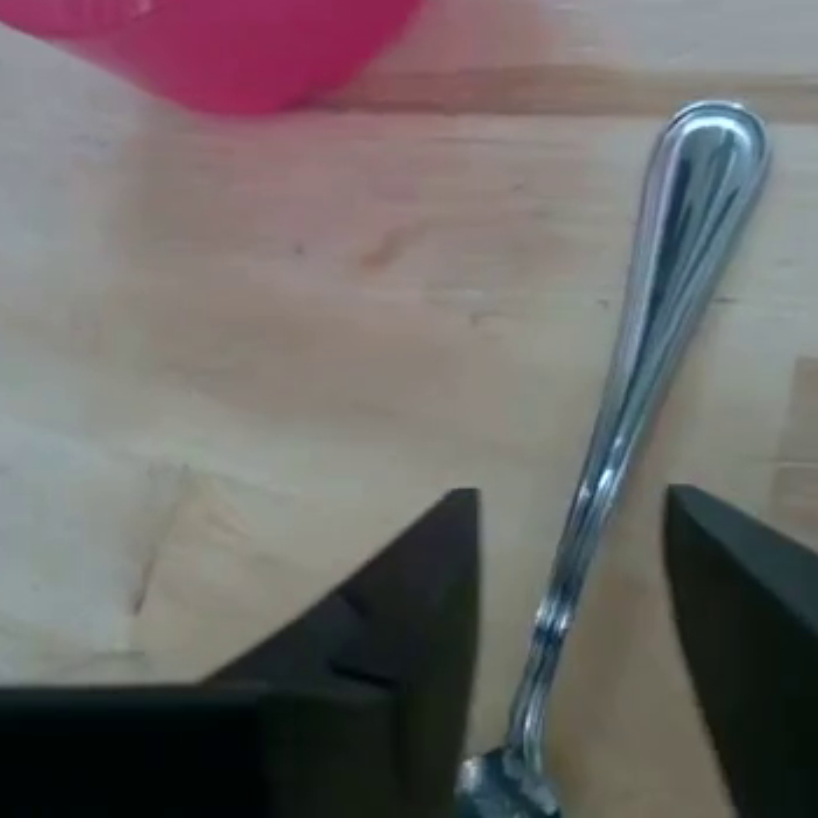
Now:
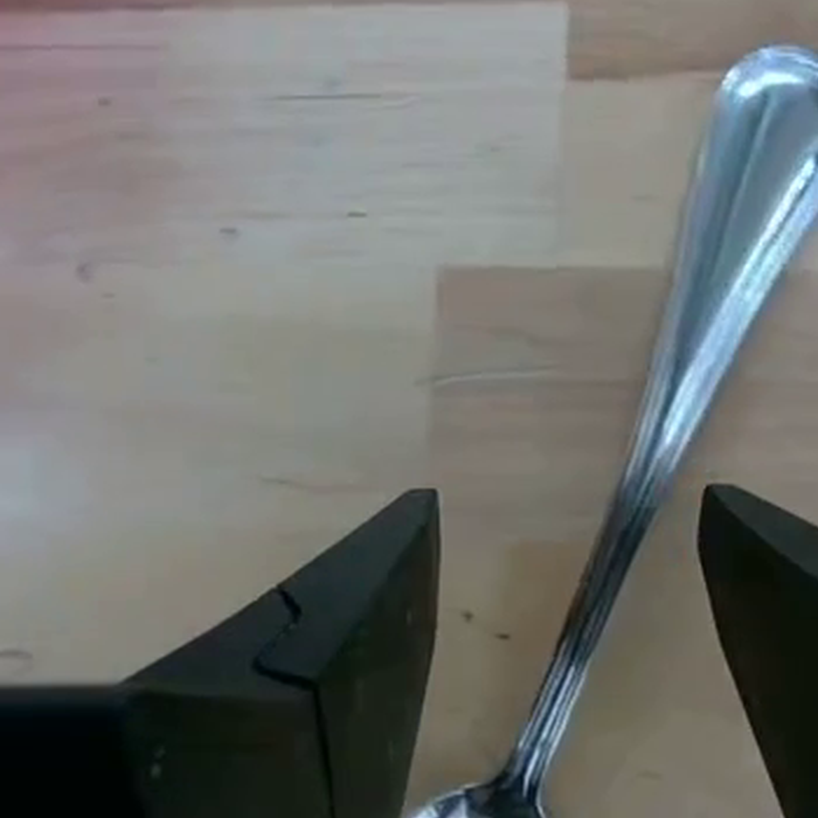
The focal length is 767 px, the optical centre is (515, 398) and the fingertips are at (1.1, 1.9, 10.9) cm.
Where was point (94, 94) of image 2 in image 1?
[512, 180]
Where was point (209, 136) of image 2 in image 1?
[602, 221]
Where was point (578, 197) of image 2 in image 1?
out of view
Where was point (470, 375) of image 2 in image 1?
out of view
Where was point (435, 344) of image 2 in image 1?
[786, 428]
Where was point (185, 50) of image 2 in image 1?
[596, 149]
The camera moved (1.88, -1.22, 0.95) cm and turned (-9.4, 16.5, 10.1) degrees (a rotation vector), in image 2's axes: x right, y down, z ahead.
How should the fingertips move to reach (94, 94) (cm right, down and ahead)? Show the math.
In image 1: (512, 180)
Lens distortion: small
With the camera's turn undone = (512, 180) rotated by (9.4, -16.5, -10.1) degrees = (221, 45)
Disparity in x = 221 - 94 = 127 px
Pixels from centre = 221 - 515 = -294 px
Depth = (focal length * move right - pixels from centre * move ahead) / disparity = (767 * 1.88 - (-294) * 0.95) / 127 = (1441.96 - (-279.3)) / 127 = 1721.26 / 127 = 13.6 cm
Right of the camera = (x - centre x) * depth / focal length = (94 - 515) * 13.6 / 767 = -7.5 cm
Down from the camera = (y - centre y) * depth / focal length = (94 - 398) * 13.6 / 767 = -5.4 cm
Offset = (right, down, depth) - fingertips = (-7.5, -5.4, 13.6) - (1.1, 1.9, 10.9) = (-8.6, -7.3, 2.7) cm
Would the fingertips close on that exact spot? no
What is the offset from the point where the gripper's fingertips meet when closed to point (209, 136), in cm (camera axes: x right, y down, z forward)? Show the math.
In image 1: (602, 221)
Lens distortion: small
With the camera's turn undone = (602, 221) rotated by (9.4, -16.5, -10.1) degrees = (332, 84)
Disparity in x = 332 - 209 = 123 px
Pixels from centre = 332 - 515 = -183 px
Depth = (focal length * move right - pixels from centre * move ahead) / disparity = (767 * 1.88 - (-183) * 0.95) / 123 = (1441.96 - (-173.85)) / 123 = 1615.81 / 123 = 13.1 cm
Right of the camera = (x - centre x) * depth / focal length = (209 - 515) * 13.1 / 767 = -5.2 cm
Down from the camera = (y - centre y) * depth / focal length = (136 - 398) * 13.1 / 767 = -4.5 cm
Offset = (right, down, depth) - fingertips = (-5.2, -4.5, 13.1) - (1.1, 1.9, 10.9) = (-6.3, -6.4, 2.2) cm
Would the fingertips close on that exact spot? no
